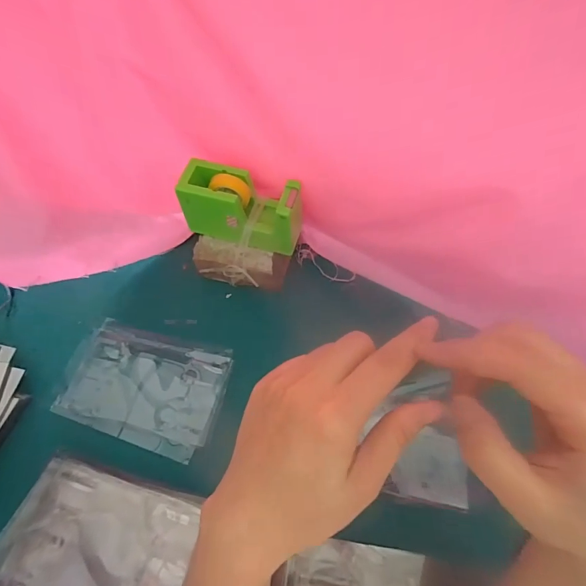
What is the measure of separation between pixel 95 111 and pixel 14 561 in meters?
0.443

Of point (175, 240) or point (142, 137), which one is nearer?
point (142, 137)

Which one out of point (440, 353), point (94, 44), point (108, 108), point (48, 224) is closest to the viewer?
point (440, 353)

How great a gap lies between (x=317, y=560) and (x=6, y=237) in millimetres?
517

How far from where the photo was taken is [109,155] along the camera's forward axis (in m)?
0.449

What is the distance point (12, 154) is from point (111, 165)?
0.342ft

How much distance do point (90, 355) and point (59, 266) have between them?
0.122 m

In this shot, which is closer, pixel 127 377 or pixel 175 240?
pixel 127 377

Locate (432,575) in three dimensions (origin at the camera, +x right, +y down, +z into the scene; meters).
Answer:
(0.145, 0.293, 0.390)

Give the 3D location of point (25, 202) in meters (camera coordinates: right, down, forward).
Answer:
(-0.319, -0.108, 0.448)

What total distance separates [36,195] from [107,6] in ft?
0.732

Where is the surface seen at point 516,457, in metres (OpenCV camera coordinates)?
(0.097, 0.071, 0.162)

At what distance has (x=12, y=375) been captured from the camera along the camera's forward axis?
41.1cm

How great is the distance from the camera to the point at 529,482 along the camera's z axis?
157 millimetres

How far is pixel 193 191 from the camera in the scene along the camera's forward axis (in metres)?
0.395

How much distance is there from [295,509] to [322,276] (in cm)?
34.9

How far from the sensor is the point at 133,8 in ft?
1.144

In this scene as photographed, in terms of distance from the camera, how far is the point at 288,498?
166mm

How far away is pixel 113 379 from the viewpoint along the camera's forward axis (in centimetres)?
42.4

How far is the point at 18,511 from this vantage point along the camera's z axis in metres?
0.337

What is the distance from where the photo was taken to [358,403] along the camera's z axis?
17.0 centimetres

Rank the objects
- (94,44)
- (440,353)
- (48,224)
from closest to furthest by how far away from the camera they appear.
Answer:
(440,353) → (94,44) → (48,224)

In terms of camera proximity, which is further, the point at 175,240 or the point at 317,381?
the point at 175,240
